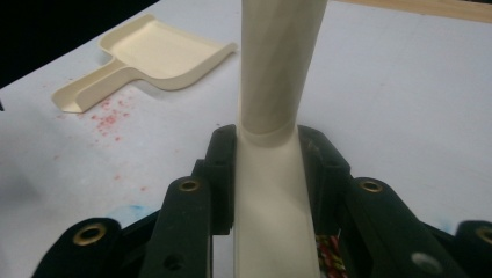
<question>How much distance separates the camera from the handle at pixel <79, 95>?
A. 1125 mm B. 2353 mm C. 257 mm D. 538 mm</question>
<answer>C.</answer>
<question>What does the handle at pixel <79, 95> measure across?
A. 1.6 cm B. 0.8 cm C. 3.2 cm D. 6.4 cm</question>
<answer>C.</answer>
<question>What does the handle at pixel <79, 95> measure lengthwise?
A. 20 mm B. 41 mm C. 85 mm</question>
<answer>C.</answer>
